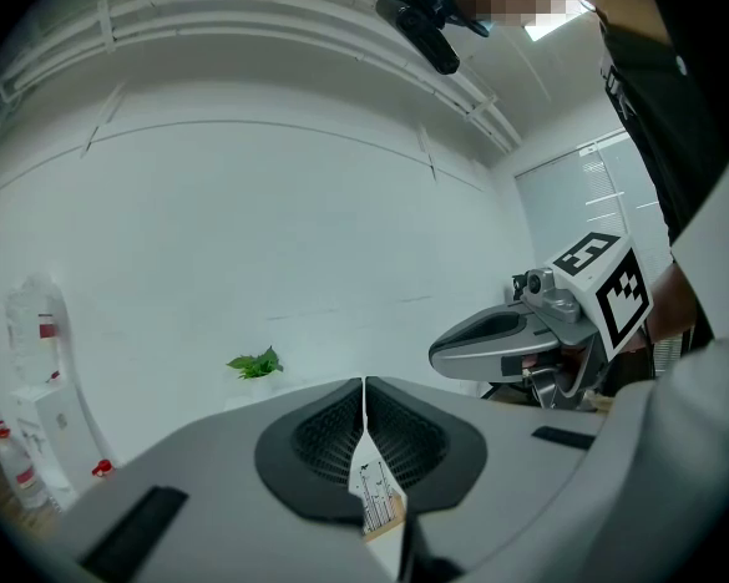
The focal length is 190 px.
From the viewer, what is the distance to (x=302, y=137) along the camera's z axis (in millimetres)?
836

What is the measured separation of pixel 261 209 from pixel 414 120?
4.960ft

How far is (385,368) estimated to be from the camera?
0.937 metres

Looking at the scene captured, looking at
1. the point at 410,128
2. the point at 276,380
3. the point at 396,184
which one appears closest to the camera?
the point at 276,380

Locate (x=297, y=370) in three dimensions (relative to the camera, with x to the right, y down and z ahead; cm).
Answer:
(-28.6, 34.0, 74.3)

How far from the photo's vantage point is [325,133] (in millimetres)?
896

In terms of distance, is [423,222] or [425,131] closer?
[423,222]

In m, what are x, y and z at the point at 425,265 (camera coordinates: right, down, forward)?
(0.370, -0.155, 1.108)

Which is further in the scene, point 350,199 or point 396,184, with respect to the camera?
point 396,184

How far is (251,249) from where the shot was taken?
0.701 metres

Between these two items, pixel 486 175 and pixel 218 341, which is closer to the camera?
pixel 218 341

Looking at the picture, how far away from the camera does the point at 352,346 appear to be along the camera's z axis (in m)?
0.864

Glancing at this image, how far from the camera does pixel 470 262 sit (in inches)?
52.52

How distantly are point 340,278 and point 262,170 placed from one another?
659 mm

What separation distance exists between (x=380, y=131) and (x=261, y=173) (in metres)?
0.877

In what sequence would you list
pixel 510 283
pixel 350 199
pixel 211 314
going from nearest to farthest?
pixel 211 314, pixel 350 199, pixel 510 283

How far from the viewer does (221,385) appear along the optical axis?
0.594 meters

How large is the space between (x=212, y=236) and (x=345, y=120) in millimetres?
1065

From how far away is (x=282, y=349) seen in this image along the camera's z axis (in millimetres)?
725

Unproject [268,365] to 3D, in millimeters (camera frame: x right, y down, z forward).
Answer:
(-360, 282, 636)

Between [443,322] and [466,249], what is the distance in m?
0.608

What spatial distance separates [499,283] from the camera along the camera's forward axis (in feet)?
5.042

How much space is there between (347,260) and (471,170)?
170.3 centimetres
